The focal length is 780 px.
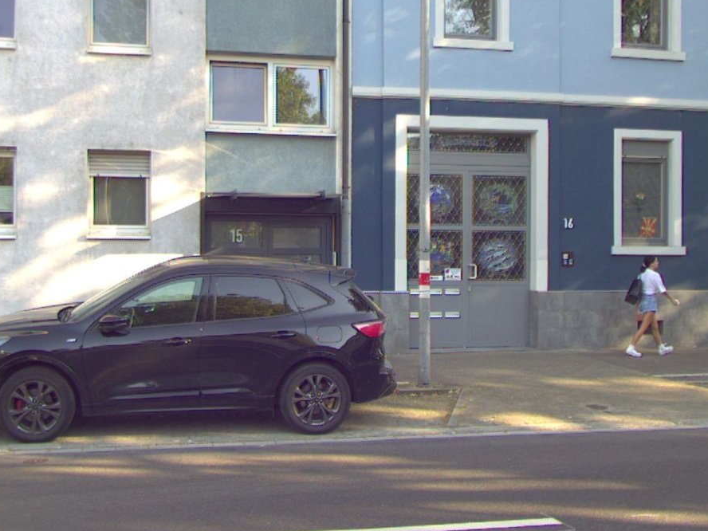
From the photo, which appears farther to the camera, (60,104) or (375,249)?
(375,249)

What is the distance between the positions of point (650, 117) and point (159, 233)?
883cm

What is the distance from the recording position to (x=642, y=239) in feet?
47.4

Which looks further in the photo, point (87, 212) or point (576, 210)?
point (576, 210)

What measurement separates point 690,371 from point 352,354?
574 cm

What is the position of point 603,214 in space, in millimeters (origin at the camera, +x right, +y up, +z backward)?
(4321, 869, -14077)

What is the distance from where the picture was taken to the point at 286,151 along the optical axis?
12637mm

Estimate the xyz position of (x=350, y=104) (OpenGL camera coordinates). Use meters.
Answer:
(-0.08, 2.54, -12.88)

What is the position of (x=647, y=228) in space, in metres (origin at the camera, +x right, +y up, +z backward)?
(5.25, 0.64, -14.61)

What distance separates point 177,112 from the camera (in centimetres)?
1207

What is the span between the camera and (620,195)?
14.5 m

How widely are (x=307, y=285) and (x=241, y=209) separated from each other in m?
5.12

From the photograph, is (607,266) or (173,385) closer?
(173,385)

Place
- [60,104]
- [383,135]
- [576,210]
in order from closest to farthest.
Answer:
[60,104] < [383,135] < [576,210]

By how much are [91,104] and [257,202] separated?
2937 mm

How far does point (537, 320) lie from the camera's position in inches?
538

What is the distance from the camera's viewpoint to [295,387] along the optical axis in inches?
306

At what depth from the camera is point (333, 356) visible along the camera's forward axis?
8.01m

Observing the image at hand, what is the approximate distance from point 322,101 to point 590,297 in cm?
566

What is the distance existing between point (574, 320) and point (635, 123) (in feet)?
11.5

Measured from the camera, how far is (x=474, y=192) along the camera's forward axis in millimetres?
13721

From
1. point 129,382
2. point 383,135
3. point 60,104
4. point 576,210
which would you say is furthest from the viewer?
point 576,210

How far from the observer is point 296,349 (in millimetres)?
7709
